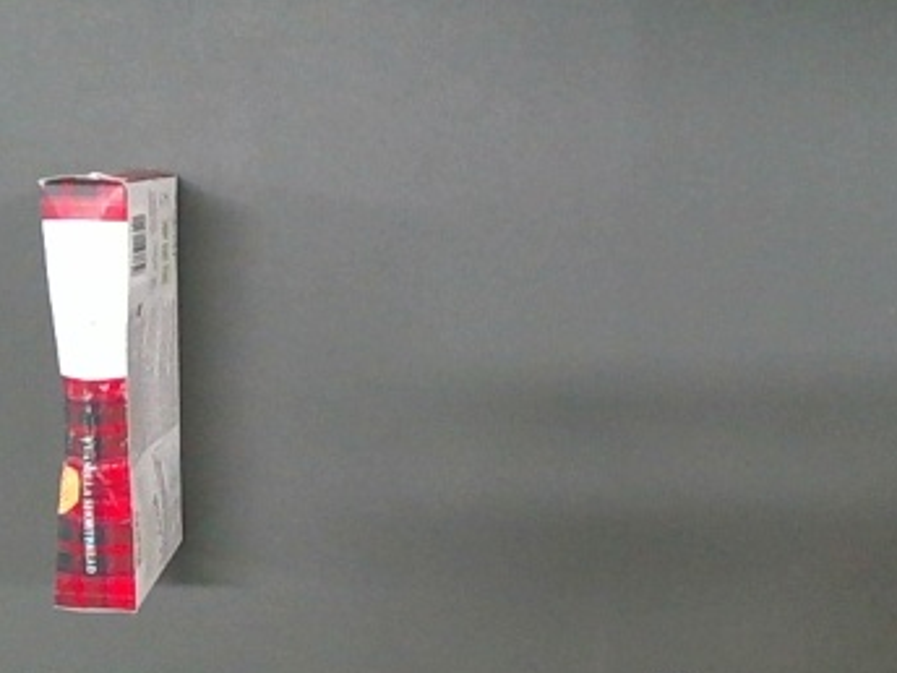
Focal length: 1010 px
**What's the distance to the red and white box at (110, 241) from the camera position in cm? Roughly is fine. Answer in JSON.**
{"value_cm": 43}

